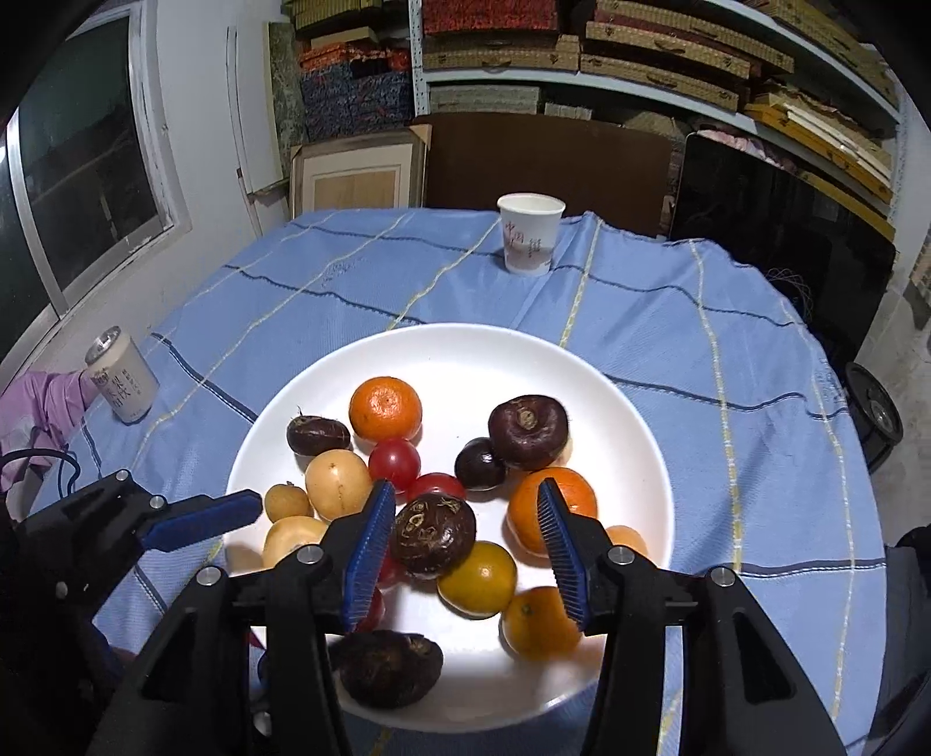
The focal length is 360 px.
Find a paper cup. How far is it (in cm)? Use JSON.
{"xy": [528, 216], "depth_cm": 33.0}
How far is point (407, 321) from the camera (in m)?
0.334
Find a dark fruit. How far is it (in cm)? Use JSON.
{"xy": [528, 429], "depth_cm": 17.5}
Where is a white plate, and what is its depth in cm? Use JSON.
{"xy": [464, 371], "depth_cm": 26.1}
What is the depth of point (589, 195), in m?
1.002
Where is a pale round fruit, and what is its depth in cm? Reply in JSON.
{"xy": [337, 481], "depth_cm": 17.3}
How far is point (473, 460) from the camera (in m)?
0.190
